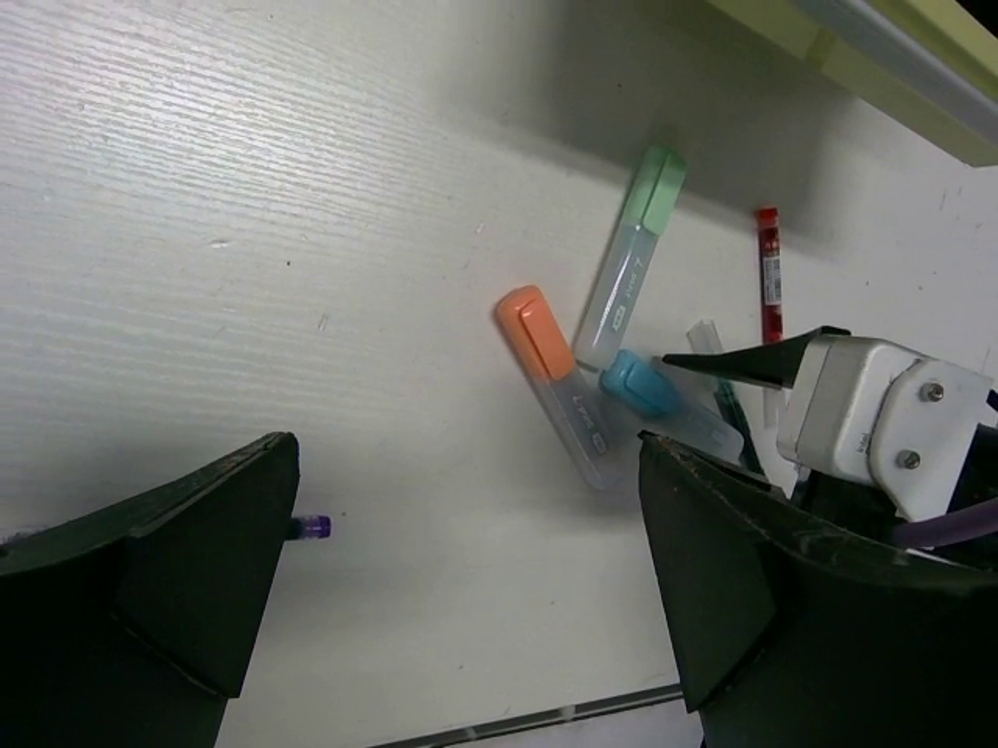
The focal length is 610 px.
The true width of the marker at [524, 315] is 1in.
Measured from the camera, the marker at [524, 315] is 11in away.
